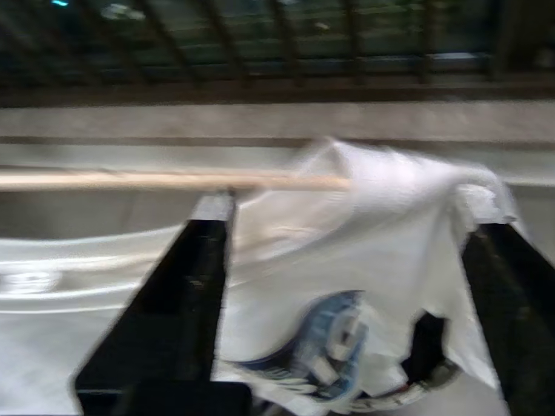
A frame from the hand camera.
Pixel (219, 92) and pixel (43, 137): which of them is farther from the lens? pixel (43, 137)
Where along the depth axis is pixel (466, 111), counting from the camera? 69.7 cm
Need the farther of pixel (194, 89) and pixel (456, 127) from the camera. pixel (194, 89)
